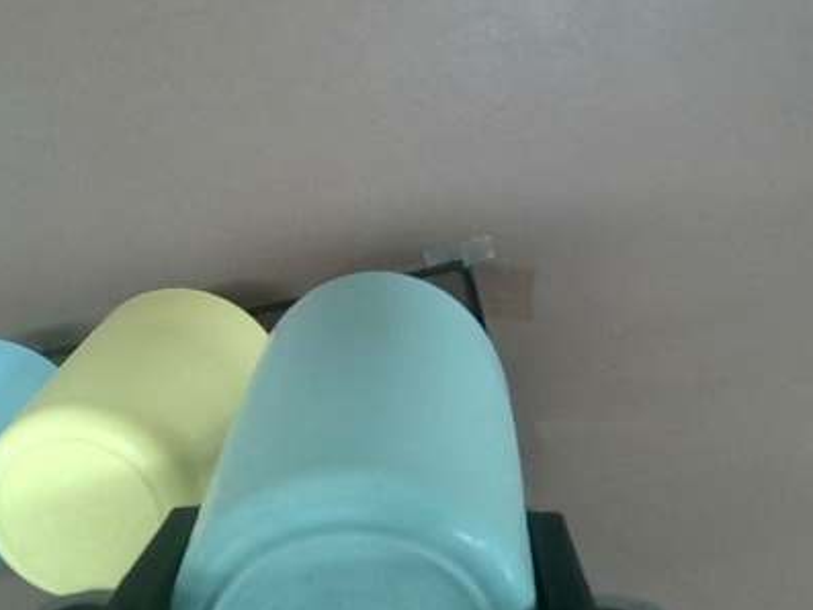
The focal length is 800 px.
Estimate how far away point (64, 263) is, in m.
0.361
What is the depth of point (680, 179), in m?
0.344
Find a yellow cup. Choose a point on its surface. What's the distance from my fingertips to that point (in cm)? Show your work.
Where the fingertips would meet: at (372, 549), depth ≈ 16.4 cm
Yellow cup: at (113, 447), depth ≈ 19.3 cm
Forward = object depth - fingertip depth = 19.3 - 16.4 = 2.9 cm
Right of the fingertips ≈ -6.5 cm
Down from the fingertips ≈ -1.4 cm
Total distance = √(forward² + right² + down²) = √(2.9² + (-6.5)² + (-1.4)²) = 7.3 cm
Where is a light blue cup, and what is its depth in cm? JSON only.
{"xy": [353, 594], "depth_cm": 11.1}
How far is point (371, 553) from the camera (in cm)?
11.0
